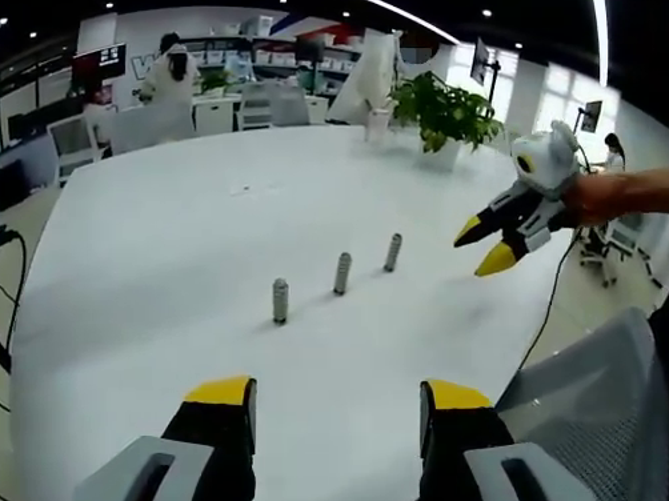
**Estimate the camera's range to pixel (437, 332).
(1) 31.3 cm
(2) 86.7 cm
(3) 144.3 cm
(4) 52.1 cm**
(1)

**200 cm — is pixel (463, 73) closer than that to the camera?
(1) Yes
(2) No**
(2)

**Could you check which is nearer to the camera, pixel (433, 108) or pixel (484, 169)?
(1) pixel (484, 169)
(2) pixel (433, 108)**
(2)

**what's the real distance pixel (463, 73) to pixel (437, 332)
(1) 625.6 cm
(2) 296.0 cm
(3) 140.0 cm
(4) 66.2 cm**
(1)

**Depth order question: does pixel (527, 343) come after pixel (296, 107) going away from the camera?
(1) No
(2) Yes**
(1)

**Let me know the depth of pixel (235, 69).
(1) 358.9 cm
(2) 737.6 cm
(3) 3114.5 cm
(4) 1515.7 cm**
(1)

